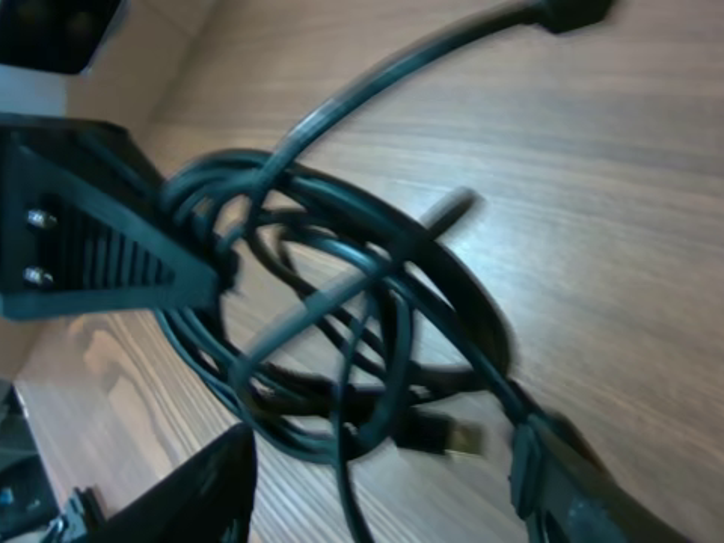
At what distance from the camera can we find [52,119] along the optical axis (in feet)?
0.605

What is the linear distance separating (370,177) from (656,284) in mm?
269

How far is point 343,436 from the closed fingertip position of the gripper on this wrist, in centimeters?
7.1

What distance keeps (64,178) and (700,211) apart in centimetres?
31.2

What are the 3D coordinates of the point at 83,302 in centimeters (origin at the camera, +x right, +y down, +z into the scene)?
(-9.8, 1.1, 17.8)

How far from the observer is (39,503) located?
179.5 cm

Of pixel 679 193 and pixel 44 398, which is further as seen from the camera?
pixel 44 398

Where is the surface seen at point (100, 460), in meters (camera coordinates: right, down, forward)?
(-0.310, 0.225, 0.597)

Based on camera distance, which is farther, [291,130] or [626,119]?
[291,130]

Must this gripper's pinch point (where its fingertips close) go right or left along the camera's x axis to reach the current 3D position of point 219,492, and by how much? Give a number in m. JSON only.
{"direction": "left", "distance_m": 0.027}

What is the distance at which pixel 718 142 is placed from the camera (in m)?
0.276

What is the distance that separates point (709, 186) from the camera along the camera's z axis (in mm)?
271

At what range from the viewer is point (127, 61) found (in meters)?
0.830

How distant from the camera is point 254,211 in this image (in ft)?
0.460

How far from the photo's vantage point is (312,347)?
17.00 inches

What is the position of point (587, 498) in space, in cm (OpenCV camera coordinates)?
(3.1, 3.1, 6.4)

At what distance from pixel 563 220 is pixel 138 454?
502 mm

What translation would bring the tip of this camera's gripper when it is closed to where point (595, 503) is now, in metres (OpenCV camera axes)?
(0.025, -0.004, -0.032)

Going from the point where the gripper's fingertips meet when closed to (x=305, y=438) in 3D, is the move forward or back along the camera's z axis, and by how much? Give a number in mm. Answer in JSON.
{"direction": "forward", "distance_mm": 73}

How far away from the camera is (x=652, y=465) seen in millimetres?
245

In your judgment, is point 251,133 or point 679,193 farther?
point 251,133

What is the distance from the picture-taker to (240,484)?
87mm

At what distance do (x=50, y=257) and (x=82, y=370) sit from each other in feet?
2.050

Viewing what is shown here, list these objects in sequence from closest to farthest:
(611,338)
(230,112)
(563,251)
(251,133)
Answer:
(611,338) → (563,251) → (251,133) → (230,112)

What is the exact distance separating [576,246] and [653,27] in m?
0.168

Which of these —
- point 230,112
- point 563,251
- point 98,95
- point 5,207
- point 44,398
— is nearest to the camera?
point 5,207

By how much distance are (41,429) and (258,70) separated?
1.975 ft
